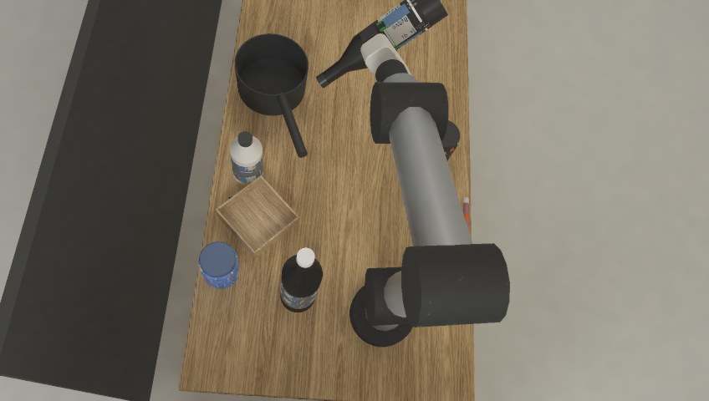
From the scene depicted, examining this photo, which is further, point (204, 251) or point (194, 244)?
point (194, 244)

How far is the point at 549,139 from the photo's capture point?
235.3 cm

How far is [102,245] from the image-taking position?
1.185 meters

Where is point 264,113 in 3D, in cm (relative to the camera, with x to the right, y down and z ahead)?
(-21.5, -20.9, 137.6)

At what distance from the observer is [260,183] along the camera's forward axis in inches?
51.45

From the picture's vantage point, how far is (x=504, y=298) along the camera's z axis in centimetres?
71.7

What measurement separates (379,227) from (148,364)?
898 millimetres

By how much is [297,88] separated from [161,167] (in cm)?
54.6

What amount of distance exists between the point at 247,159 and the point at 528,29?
1.809 meters

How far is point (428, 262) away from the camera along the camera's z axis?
715 mm

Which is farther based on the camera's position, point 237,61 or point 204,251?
point 237,61

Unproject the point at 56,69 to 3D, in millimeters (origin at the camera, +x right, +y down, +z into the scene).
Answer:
(-1124, -493, 2167)

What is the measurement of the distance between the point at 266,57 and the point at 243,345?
2.304 ft

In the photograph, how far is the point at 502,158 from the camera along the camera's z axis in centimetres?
228.9

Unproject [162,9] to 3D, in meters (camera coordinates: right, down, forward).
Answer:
(-0.489, -0.487, 1.463)

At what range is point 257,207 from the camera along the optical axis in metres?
1.292

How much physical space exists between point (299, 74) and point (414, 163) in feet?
2.176

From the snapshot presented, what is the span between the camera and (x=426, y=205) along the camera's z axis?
80.7 centimetres

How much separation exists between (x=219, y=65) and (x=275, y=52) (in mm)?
932

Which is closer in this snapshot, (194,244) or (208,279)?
(208,279)

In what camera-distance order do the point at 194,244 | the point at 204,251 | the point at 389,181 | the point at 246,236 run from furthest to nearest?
the point at 194,244
the point at 389,181
the point at 246,236
the point at 204,251

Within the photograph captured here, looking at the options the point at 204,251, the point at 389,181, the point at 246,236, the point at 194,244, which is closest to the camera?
the point at 204,251

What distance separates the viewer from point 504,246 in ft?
7.055
